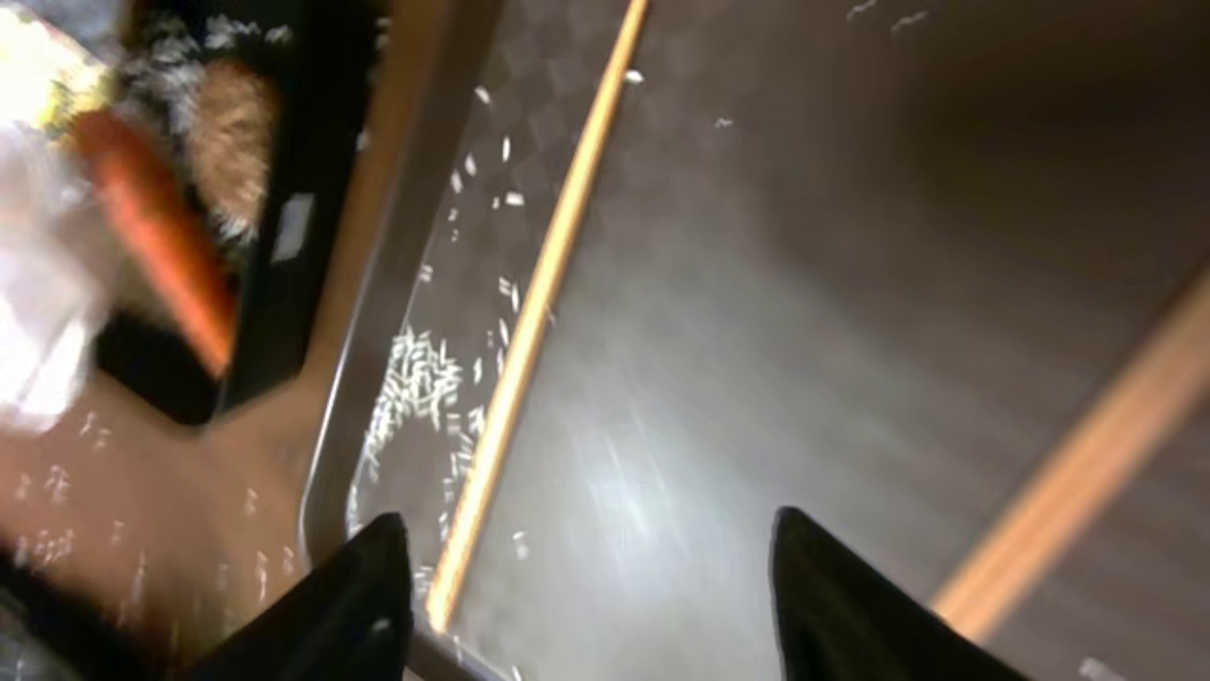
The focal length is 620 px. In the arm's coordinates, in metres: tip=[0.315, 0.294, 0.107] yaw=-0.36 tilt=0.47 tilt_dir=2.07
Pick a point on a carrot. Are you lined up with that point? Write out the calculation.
Carrot: pixel (154, 220)
Going straight down, the gripper lands at: (723, 406)
Offset right in the image ≈ -0.228 m
Offset up in the image ≈ 0.061 m
Image right, in the arm's axes = (cos(yaw), sin(yaw)) = (cos(-0.36), sin(-0.36)) = (0.936, -0.352)
Image up, in the arm's axes = (-sin(yaw), cos(yaw)) = (0.352, 0.936)
Move = offset right * image right + offset up * image up = -0.228 * (0.936, -0.352) + 0.061 * (0.352, 0.936) = (-0.192, 0.137) m
New position = tip + move = (0.315, 0.294) + (-0.192, 0.137) = (0.123, 0.431) m
Distance to move = sqrt((-0.192)^2 + 0.137^2) = 0.236 m
Lined up (within 0.02 m)? 0.236 >= 0.02, so no
